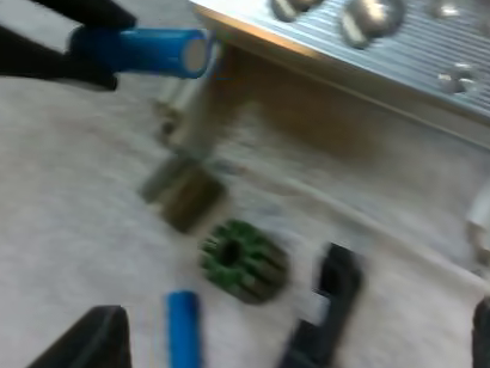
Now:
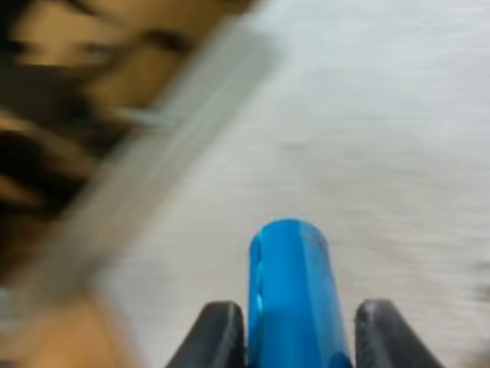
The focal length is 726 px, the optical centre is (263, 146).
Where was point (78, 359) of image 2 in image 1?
out of view
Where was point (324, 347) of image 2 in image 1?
on the gripper
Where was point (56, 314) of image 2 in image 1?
out of view
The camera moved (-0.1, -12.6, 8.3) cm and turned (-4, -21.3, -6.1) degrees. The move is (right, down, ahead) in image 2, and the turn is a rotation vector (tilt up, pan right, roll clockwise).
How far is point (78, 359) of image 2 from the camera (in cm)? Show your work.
Same point in image 1: out of view, so can't triangulate
Depth by eye ~ 60.6 cm
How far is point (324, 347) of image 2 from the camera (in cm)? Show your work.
Same point in image 1: it moves with the camera, so can't triangulate
Depth by eye ~ 10.2 cm
